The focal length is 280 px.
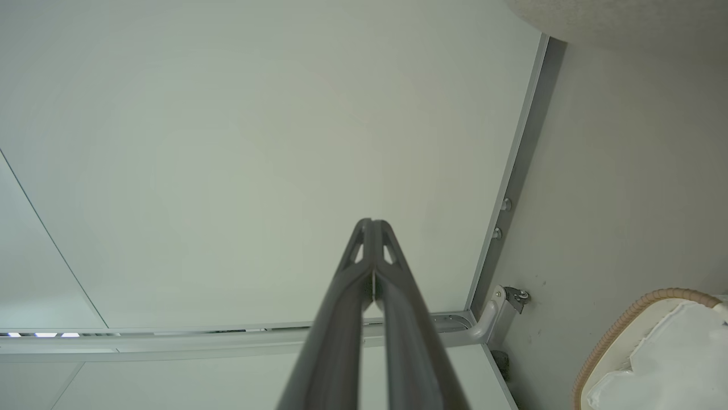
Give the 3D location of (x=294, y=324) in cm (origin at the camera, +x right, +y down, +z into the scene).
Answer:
(-21.8, 37.7, 87.8)

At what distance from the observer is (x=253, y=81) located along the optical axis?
0.54 m

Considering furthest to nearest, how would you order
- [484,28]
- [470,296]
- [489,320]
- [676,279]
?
1. [470,296]
2. [489,320]
3. [484,28]
4. [676,279]

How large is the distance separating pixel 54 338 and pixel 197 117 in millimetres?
811

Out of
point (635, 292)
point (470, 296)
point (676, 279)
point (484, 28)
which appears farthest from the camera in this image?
point (470, 296)

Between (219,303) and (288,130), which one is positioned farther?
(219,303)

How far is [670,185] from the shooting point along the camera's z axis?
1.285 ft

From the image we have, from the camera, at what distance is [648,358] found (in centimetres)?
34.0

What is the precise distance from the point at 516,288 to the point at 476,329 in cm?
16.2

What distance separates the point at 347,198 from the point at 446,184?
9.67 inches

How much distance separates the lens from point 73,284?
71.7cm

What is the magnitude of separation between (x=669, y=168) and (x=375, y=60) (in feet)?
1.68

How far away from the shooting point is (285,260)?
758 millimetres

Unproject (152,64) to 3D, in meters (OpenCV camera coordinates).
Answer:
(-0.398, -0.263, 0.509)

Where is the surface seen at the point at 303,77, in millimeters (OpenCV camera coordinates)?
(-119, -251, 550)

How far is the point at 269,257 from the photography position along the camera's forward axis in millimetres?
747

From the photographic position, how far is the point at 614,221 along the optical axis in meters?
0.48

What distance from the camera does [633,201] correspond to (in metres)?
0.45

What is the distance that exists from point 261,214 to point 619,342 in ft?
2.26

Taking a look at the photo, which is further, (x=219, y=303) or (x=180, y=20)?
(x=219, y=303)

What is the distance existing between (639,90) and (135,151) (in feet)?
3.11

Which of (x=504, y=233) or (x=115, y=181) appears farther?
(x=504, y=233)

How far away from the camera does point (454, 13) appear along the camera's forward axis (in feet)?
1.70
